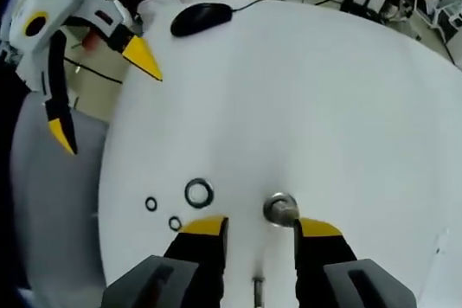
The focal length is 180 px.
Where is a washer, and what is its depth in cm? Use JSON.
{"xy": [199, 181], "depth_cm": 20.4}
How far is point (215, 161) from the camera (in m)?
0.21
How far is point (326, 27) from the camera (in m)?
0.27
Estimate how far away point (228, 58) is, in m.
0.25
